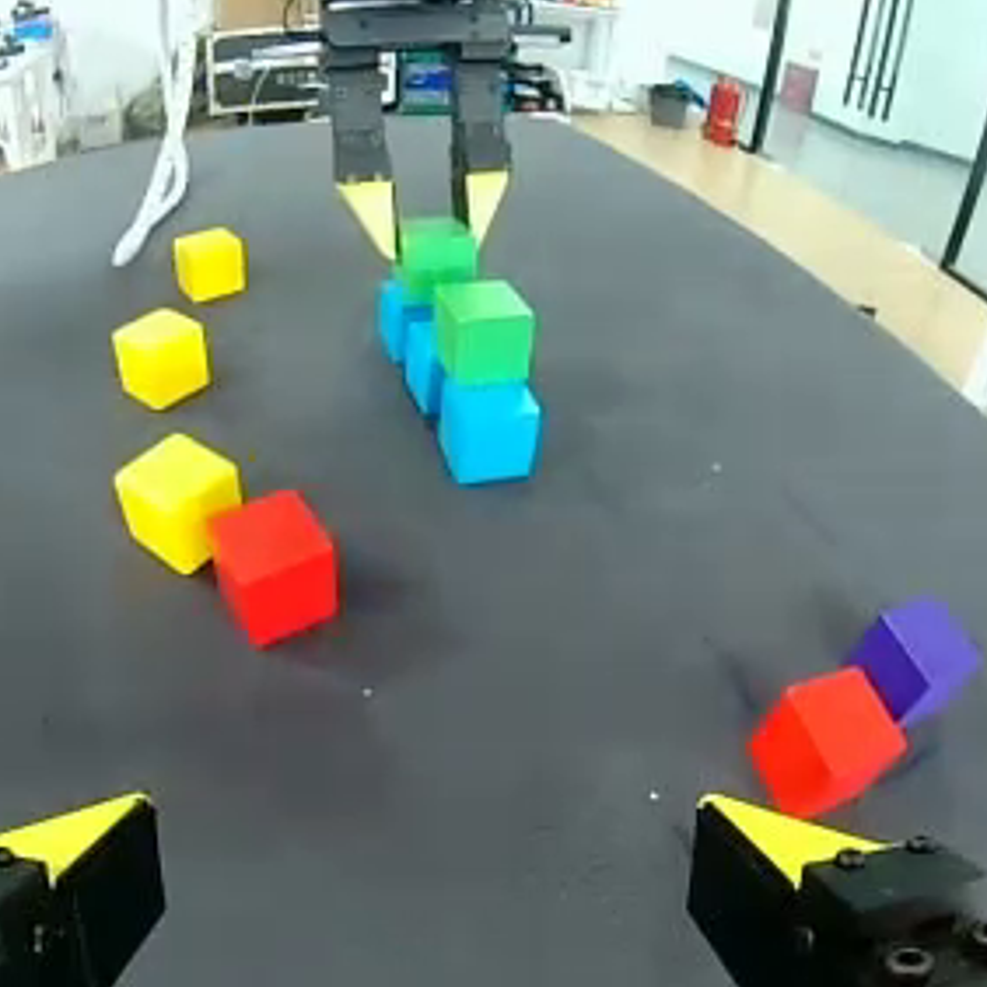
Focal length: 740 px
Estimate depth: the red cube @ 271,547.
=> It's about 20.6 centimeters away.
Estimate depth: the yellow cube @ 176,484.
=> It's about 22.2 centimeters away.
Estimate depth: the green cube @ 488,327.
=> It's about 25.0 centimeters away.
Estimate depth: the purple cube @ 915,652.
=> It's about 19.4 centimeters away.
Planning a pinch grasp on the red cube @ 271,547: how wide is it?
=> My estimate is 3.4 centimeters.
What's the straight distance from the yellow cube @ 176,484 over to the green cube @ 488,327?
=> I get 11.8 centimeters.
